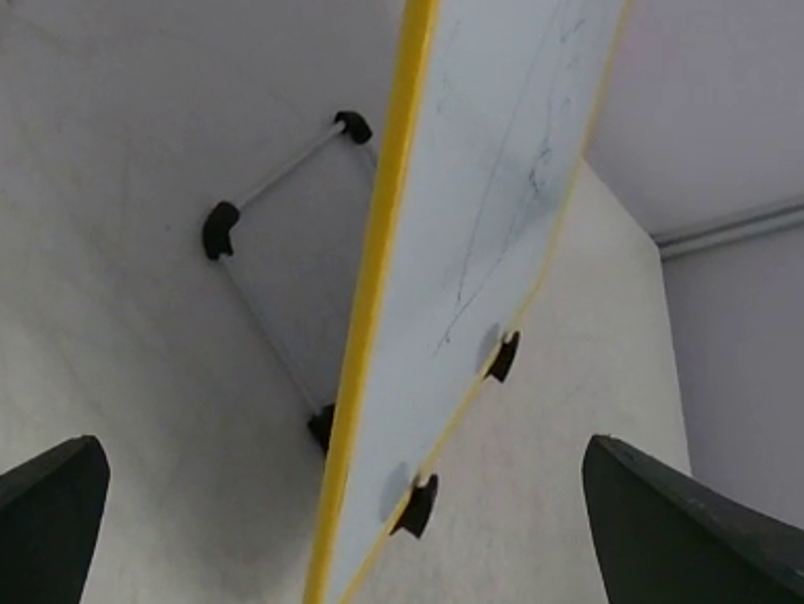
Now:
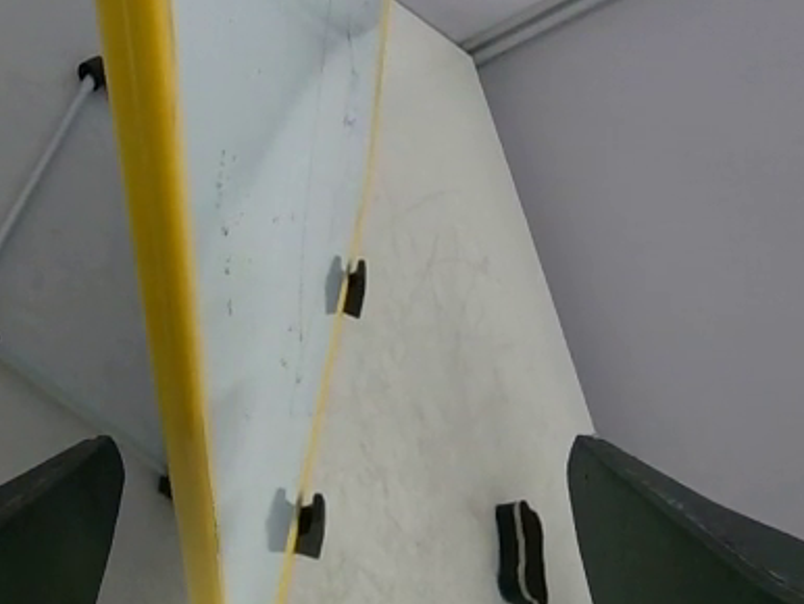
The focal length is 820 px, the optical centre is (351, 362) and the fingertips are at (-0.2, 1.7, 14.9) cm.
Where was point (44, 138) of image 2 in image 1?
[299, 148]
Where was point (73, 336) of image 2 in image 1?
[280, 285]
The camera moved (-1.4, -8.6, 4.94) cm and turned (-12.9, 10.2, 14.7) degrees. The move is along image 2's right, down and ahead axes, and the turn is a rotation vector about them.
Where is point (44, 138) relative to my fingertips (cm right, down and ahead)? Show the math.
Same point in image 1: (299, 148)
Lens distortion: small
With the camera's turn undone = (299, 148) rotated by (12.9, -10.2, -14.7) degrees = (53, -32)
Parallax in y = -32 - 138 = -170 px
Pixels from centre = -32 - 362 = -394 px
Depth = (focal length * move down - pixels from centre * move ahead) / parallax = (820 * (-8.6) - (-394) * 4.94) / (-170) = (-7052 - (-1946.36)) / (-170) = -5105.64 / (-170) = 30.0 cm
Right of the camera = (x - centre x) * depth / focal length = (44 - 351) * 30.0 / 820 = -11.2 cm
Down from the camera = (y - centre y) * depth / focal length = (138 - 362) * 30.0 / 820 = -8.2 cm
From the fingertips = (right, down, depth) - fingertips = (-11.2, -8.2, 30.0) - (-0.2, 1.7, 14.9) = (-11.0, -9.9, 15.1) cm
Is that point where the fingertips would close? no
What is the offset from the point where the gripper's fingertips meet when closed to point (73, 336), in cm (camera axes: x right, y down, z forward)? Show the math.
Same point in image 1: (280, 285)
Lens distortion: small
With the camera's turn undone = (280, 285) rotated by (12.9, -10.2, -14.7) degrees = (79, 129)
Parallax in y = 129 - 336 = -207 px
Pixels from centre = 129 - 362 = -233 px
Depth = (focal length * move down - pixels from centre * move ahead) / parallax = (820 * (-8.6) - (-233) * 4.94) / (-207) = (-7052 - (-1151.02)) / (-207) = -5900.98 / (-207) = 28.5 cm
Right of the camera = (x - centre x) * depth / focal length = (73 - 351) * 28.5 / 820 = -9.7 cm
Down from the camera = (y - centre y) * depth / focal length = (336 - 362) * 28.5 / 820 = -0.9 cm
From the fingertips = (right, down, depth) - fingertips = (-9.7, -0.9, 28.5) - (-0.2, 1.7, 14.9) = (-9.5, -2.6, 13.6) cm
Is that point where the fingertips would close? no
